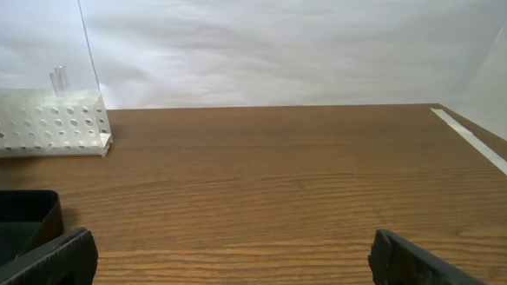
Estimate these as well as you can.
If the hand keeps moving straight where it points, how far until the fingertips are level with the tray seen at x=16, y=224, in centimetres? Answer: For the fingertips to be even with the tray seen at x=16, y=224, the arm must advance 17.7 cm.
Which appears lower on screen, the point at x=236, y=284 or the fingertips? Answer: The point at x=236, y=284 is lower in the camera image.
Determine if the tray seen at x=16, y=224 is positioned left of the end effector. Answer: Yes
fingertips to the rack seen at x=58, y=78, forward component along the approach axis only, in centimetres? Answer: The rack seen at x=58, y=78 lies ahead of the gripper tips, along the gripper axis, by 35.3 cm.
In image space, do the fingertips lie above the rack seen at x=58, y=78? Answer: No.
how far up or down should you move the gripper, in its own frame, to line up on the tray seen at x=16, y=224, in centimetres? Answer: The up/down move of the end effector in its own frame that lines it up with the tray seen at x=16, y=224 is 15.1 cm down.
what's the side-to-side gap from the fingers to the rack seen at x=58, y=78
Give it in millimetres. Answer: The left/right displacement of the rack seen at x=58, y=78 relative to the tool tip is 268 mm to the left.
